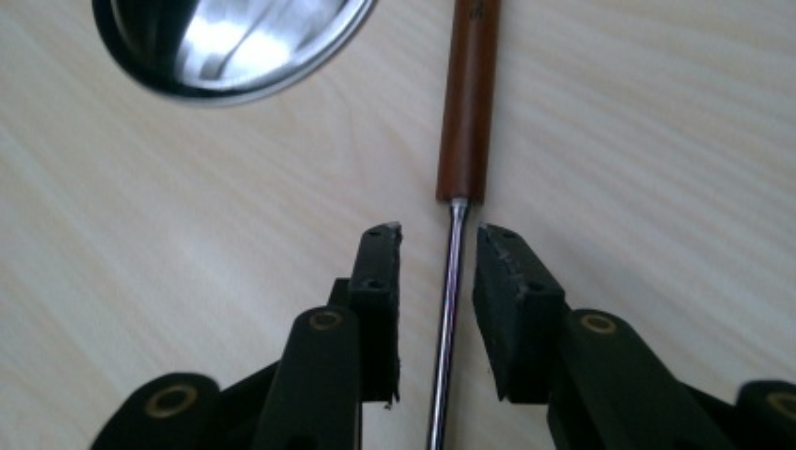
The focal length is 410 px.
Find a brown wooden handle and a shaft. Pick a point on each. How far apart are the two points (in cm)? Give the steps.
Brown wooden handle: pixel (468, 152), depth ≈ 14.6 cm
Shaft: pixel (460, 205), depth ≈ 14.6 cm
Gap in the image plane ≈ 1.9 cm
Depth gap = 14.6 - 14.6 = 0.0 cm
Straight-line distance = sqrt(gap in the image plane^2 + depth gap^2) = sqrt(1.9^2 + 0.0^2) = 1.9 cm
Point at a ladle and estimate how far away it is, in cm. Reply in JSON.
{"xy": [211, 51], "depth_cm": 18.4}
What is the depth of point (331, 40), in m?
0.175
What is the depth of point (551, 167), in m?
0.152
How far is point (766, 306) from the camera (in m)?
0.133
